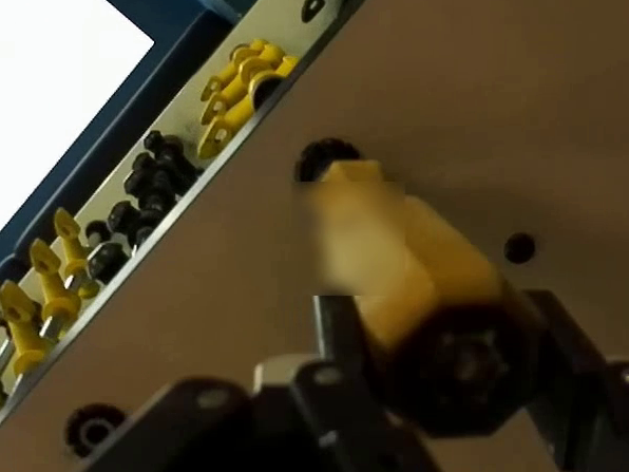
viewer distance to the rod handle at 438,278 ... 14 cm
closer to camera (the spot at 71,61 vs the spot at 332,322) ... the spot at 332,322
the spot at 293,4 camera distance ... 82 cm
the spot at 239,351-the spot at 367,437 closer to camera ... the spot at 367,437
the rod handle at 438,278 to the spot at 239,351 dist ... 19 cm
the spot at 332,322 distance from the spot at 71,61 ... 308 cm
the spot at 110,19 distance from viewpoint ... 297 cm
